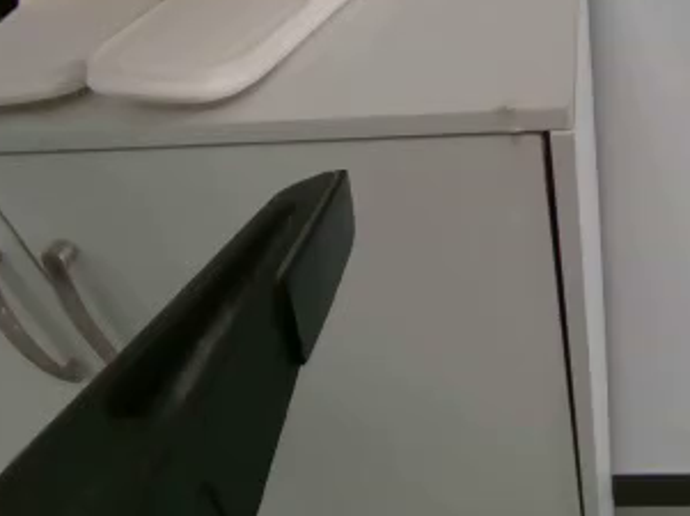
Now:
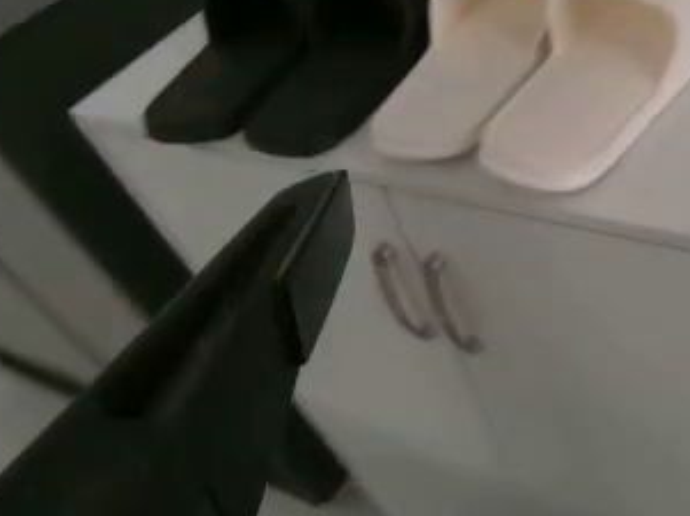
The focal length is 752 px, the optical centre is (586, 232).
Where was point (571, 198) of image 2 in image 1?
[221, 109]
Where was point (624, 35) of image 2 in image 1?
out of view
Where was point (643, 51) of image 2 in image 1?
out of view
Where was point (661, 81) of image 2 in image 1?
out of view
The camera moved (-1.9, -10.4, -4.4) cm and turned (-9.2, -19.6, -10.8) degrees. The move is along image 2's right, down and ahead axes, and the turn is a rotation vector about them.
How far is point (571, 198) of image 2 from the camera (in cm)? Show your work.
Same point in image 1: (221, 109)
Lens distortion: small
Without the rotation = (221, 109) rotated by (9.2, 19.6, 10.8) degrees = (531, -43)
Disparity in y = -43 - 198 = -241 px
Pixels from centre = -43 - 232 = -275 px
Depth = (focal length × move down - pixels from centre × move ahead) / disparity = (752 × (-10.4) - (-275) × (-4.4)) / (-241) = (-7820.8 - 1210) / (-241) = -9030.8 / (-241) = 37.5 cm
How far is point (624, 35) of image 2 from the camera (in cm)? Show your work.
Same point in image 1: out of view, so can't triangulate
Depth ≈ 42.1 cm
